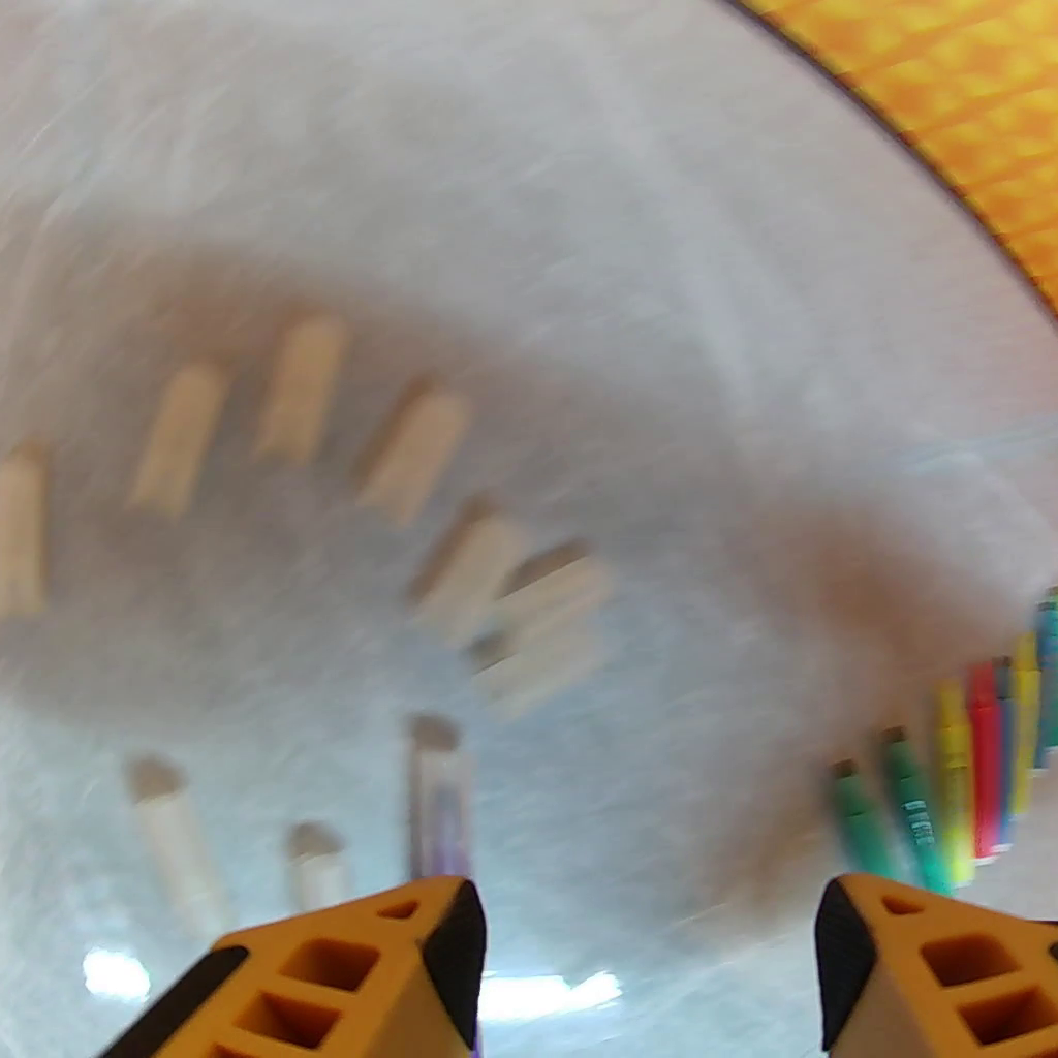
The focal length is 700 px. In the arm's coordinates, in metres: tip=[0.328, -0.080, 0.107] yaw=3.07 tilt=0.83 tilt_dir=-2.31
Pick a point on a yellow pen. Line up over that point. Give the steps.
Yellow pen: at (955, 733)
Where the gripper would land: (390, 773)
Error right in the image ≈ 0.279 m
Error up in the image ≈ -0.013 m (measured in the arm's xy plane; from this camera angle, the point appears above the landing spot)
Image right, in the arm's axes = (cos(yaw), sin(yaw)) = (cos(3.07), sin(3.07)) = (-0.997, 0.072)
Image up, in the arm's axes = (-sin(yaw), cos(yaw)) = (-0.072, -0.997)
Move = error right · image right + error up · image up = 0.279 · (-0.997, 0.072) + (-0.013) · (-0.072, -0.997) = (-0.277, 0.033) m
New position = tip + move = (0.328, -0.080) + (-0.277, 0.033) = (0.051, -0.047) m
Length of the move = √((-0.277)² + 0.033²) = 0.279 m
Lined up already (within 0.02 m)? 0.279 ≥ 0.02, so no
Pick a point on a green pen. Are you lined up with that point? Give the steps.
Green pen: at (905, 777)
Where the gripper would land: (390, 773)
Error right in the image ≈ 0.231 m
Error up in the image ≈ -0.029 m
Image right, in the arm's axes = (cos(yaw), sin(yaw)) = (cos(3.07), sin(3.07)) = (-0.997, 0.072)
Image up, in the arm's axes = (-sin(yaw), cos(yaw)) = (-0.072, -0.997)
Move = error right · image right + error up · image up = 0.231 · (-0.997, 0.072) + (-0.029) · (-0.072, -0.997) = (-0.228, 0.046) m
New position = tip + move = (0.328, -0.080) + (-0.228, 0.046) = (0.100, -0.034) m
Length of the move = √((-0.228)² + 0.046²) = 0.233 m
Lined up (within 0.02 m)? 0.233 ≥ 0.02, so no
